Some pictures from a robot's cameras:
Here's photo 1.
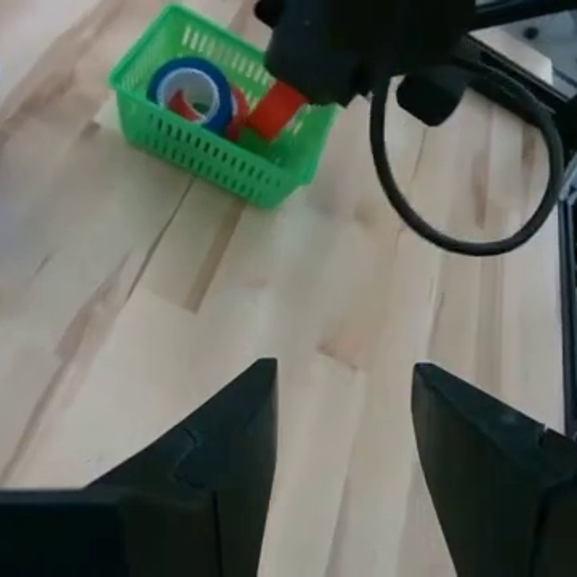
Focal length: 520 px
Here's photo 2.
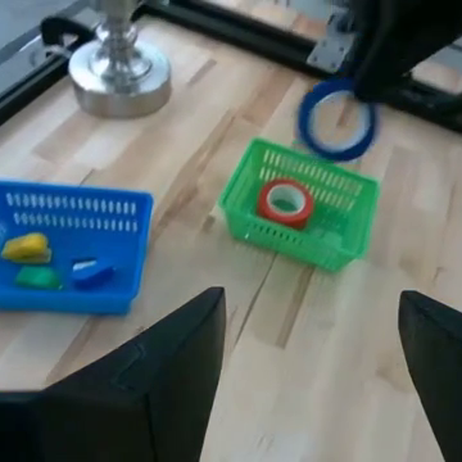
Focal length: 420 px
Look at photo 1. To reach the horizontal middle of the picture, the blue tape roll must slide right.
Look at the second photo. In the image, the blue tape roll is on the right.
